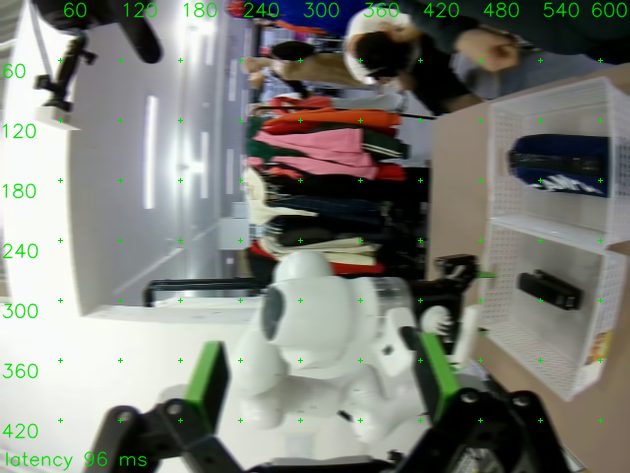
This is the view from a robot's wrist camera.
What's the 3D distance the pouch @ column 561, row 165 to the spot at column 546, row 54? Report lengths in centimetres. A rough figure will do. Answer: 142cm.
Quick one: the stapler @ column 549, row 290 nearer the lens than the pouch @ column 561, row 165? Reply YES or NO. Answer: NO.
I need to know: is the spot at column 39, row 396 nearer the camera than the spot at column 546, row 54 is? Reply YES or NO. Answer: NO.
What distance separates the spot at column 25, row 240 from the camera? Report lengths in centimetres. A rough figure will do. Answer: 172cm.
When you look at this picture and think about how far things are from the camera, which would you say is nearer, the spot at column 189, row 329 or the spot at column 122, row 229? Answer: The spot at column 189, row 329.
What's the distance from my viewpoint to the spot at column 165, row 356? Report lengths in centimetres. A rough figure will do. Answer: 193cm.
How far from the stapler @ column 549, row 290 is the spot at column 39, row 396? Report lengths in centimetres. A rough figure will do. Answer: 302cm.
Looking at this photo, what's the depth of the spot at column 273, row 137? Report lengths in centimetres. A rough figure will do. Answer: 189cm.
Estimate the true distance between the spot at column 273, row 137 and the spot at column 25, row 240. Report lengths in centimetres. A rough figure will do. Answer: 171cm.
